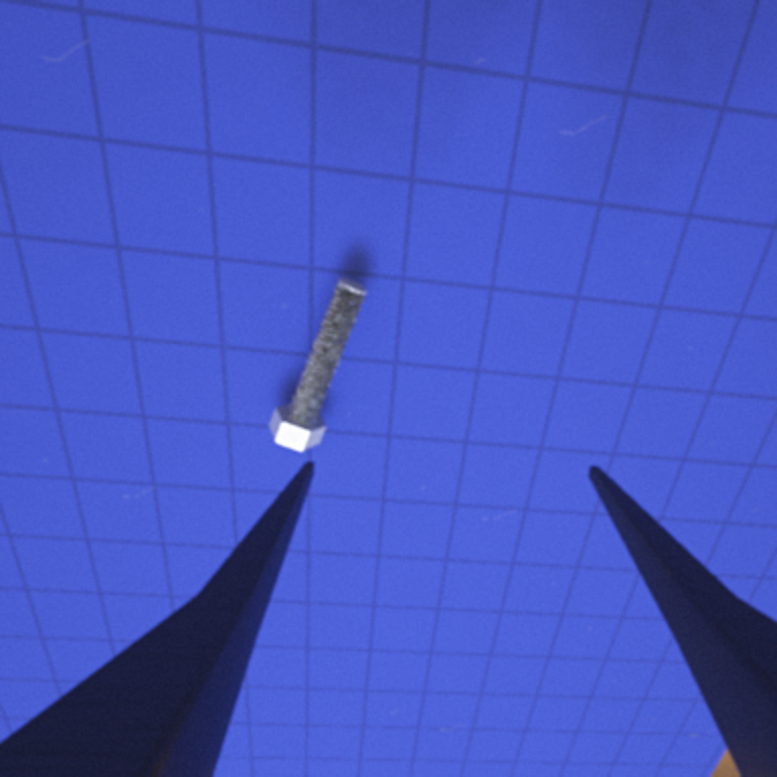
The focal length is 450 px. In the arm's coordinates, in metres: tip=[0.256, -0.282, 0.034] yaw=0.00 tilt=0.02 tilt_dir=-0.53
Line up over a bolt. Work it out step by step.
Bolt: at (318, 371)
Going straight down, the gripper lands at: (437, 368)
Gap right in the image ~ -0.047 m
Gap up in the image ~ 0.004 m
Image right, in the arm's axes = (cos(yaw), sin(yaw)) = (cos(0.00), sin(0.00)) = (1.000, 0.000)
Image up, in the arm's axes = (-sin(yaw), cos(yaw)) = (0.000, 1.000)
Move = gap right * image right + gap up * image up = -0.047 * (1.000, 0.000) + 0.004 * (0.000, 1.000) = (-0.047, 0.004) m
Target = tip + move = (0.256, -0.282) + (-0.047, 0.004) = (0.209, -0.278) m
Length of the move = sqrt((-0.047)**2 + 0.004**2) = 0.047 m
Already lined up (within 0.02 m)? 0.047 >= 0.02, so no
